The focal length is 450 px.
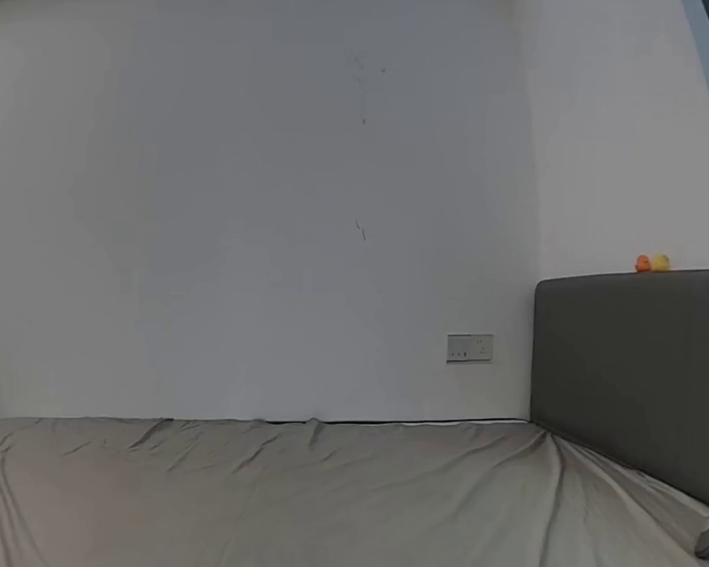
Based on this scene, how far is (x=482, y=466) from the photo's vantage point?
1034 millimetres

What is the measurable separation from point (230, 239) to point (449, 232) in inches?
29.27

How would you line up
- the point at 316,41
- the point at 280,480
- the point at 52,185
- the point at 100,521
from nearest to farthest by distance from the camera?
the point at 100,521, the point at 280,480, the point at 52,185, the point at 316,41

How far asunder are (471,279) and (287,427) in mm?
812

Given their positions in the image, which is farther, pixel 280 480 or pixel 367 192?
pixel 367 192

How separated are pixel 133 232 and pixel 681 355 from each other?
1.605 m

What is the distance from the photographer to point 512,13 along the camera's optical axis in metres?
1.661

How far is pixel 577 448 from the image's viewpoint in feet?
3.808

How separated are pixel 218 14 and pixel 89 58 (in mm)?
509

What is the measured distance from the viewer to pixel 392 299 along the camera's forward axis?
1.508m

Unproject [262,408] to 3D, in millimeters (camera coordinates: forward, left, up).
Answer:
(1418, 306, -414)

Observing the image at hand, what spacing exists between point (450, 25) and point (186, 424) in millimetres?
1787

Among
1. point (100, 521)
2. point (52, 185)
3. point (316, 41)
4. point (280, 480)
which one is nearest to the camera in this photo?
point (100, 521)

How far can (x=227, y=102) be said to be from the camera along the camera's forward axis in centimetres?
145.5

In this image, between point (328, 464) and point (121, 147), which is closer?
point (328, 464)

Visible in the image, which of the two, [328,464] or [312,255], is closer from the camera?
[328,464]

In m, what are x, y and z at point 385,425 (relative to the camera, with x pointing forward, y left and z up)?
(1.412, -0.107, -0.463)

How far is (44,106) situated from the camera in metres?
1.343

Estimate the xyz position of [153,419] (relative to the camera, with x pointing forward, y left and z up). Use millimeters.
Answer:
(1339, 675, -443)

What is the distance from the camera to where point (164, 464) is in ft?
3.147

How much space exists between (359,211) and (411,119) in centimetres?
40.1

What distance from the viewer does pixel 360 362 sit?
148.0 cm

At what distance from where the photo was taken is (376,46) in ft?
5.092
